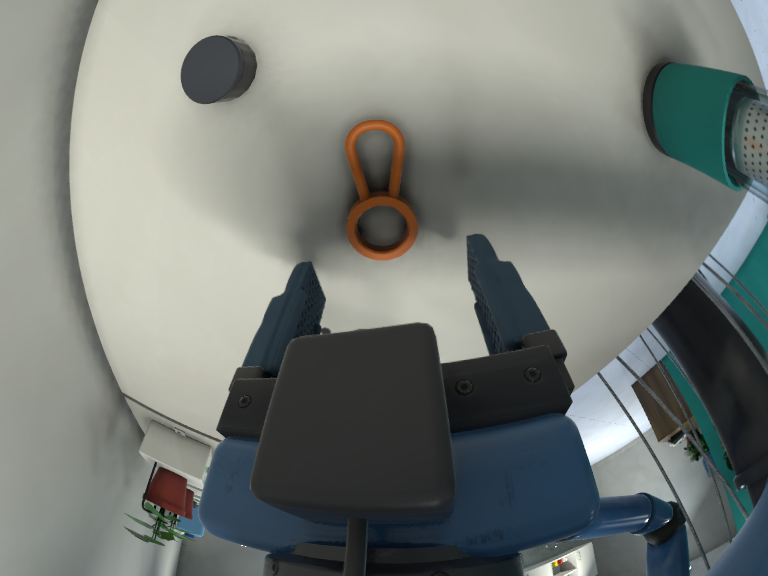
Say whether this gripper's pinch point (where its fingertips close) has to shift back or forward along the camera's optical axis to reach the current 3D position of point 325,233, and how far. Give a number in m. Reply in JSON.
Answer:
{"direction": "forward", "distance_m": 0.025}

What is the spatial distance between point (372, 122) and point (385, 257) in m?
0.083

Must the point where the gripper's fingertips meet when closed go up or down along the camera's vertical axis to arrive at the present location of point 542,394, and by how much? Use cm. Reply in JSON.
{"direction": "down", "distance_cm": 3.6}

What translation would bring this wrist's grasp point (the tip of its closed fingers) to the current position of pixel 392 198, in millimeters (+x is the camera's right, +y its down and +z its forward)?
(1, -40, 1)

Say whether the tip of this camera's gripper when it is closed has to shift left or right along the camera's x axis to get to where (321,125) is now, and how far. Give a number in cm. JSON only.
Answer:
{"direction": "left", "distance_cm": 3.9}

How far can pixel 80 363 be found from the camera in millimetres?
240

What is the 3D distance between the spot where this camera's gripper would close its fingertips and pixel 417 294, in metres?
0.061

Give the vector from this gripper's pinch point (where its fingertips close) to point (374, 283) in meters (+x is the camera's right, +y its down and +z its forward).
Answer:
(-0.011, 0.007, 0.049)

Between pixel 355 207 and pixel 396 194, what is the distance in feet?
0.081

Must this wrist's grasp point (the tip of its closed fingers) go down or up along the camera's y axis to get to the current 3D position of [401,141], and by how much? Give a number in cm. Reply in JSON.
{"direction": "up", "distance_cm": 6.8}

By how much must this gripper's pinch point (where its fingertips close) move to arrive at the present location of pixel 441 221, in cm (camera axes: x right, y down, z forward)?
(3.2, -3.2, 2.0)

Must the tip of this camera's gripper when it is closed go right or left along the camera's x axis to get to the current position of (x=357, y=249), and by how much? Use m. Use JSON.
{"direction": "left", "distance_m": 0.021}

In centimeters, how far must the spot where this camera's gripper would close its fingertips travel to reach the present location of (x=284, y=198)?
8.1

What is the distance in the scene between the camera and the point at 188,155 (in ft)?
0.475

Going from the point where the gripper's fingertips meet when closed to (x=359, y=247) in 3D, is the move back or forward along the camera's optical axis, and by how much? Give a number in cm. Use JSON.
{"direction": "forward", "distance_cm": 2.0}

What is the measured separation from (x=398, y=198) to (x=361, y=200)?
0.022 m

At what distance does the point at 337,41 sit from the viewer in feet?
0.368

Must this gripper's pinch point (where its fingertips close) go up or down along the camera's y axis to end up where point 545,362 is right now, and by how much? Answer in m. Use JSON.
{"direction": "down", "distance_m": 0.030}

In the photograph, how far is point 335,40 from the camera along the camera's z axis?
0.112 metres

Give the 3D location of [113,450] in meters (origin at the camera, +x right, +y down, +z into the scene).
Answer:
(-0.577, 0.347, 0.351)
